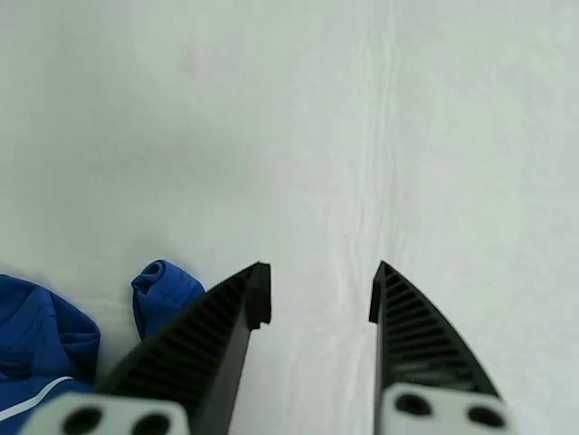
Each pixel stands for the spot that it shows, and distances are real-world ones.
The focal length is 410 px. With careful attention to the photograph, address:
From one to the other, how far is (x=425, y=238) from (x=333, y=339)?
0.075 metres

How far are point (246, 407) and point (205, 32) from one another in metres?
0.218

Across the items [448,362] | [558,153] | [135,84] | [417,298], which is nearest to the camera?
[448,362]

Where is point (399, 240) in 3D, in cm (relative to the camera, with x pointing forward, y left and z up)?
(22.1, -6.0, -1.1)

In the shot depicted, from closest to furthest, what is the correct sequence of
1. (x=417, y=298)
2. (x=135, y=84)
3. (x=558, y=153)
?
(x=417, y=298) < (x=558, y=153) < (x=135, y=84)

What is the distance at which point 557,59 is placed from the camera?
0.206 m

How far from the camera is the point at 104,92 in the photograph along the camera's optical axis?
0.247 meters

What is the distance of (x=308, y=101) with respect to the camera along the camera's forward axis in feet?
0.744

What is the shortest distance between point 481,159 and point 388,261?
0.072 m

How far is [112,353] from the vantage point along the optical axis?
9.90 inches

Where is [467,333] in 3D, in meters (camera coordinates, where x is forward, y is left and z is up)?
(0.217, -0.094, -0.060)

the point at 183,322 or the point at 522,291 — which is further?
the point at 522,291

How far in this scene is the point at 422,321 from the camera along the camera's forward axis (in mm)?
100

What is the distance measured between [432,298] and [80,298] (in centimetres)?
20.9

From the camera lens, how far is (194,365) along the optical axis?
0.088 metres

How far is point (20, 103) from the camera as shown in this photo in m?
0.257

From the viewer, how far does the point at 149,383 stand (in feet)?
0.269

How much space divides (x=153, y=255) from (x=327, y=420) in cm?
13.8

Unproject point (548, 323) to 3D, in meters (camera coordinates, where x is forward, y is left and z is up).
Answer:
(0.210, -0.133, -0.053)

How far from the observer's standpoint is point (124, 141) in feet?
0.806

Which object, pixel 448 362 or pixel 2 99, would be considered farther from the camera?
pixel 2 99

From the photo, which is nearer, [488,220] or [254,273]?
[254,273]
